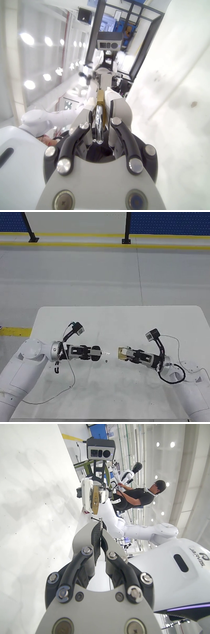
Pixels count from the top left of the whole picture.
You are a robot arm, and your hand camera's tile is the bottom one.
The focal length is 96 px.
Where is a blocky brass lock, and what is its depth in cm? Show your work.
Pixel: (95, 500)
Edges: (95, 486), (95, 514)
Size in the image = 514 - 486 = 28 px
Actual size ≈ 5.3 cm
Depth = focal length · actual size / size in the image = 96 · 5.3 / 28 = 18.2 cm
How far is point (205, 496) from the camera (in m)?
3.314
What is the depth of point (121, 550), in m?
0.097
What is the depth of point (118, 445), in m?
4.737
